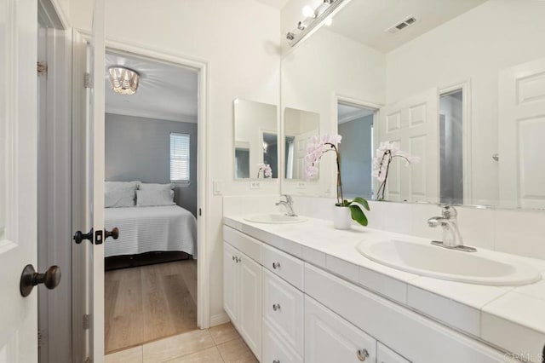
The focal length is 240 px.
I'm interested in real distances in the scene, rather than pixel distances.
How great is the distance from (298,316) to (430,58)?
1.39 meters

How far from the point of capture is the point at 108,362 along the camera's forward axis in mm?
1528

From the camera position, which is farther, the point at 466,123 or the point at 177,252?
the point at 177,252

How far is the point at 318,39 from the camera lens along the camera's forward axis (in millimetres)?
1913

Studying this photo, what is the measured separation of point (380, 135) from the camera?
55.9 inches

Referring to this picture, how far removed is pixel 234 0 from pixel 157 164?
12.7 ft

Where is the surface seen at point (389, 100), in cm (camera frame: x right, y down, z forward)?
(68, -46, 138)

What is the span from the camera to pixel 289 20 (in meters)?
2.14

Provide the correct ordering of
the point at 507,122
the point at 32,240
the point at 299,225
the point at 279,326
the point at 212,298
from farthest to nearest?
the point at 212,298
the point at 299,225
the point at 279,326
the point at 507,122
the point at 32,240

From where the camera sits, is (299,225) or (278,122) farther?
(278,122)

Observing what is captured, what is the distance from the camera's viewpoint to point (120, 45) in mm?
1622

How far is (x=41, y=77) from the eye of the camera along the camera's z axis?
1373 millimetres

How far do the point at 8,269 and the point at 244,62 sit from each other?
2.04 meters

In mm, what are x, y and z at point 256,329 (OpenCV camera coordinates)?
(-91, 858, 1392)

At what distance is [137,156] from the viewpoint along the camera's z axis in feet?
16.0

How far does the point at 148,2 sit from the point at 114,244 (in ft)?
9.02

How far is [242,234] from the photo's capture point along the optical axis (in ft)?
5.26

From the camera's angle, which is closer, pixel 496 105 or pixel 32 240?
pixel 32 240

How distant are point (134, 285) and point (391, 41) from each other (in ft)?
10.7

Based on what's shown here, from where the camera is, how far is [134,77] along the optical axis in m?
3.13

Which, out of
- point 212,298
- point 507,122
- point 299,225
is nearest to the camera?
point 507,122

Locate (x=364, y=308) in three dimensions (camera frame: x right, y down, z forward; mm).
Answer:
(287, 397, 752)

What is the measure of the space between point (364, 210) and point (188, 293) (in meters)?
2.02
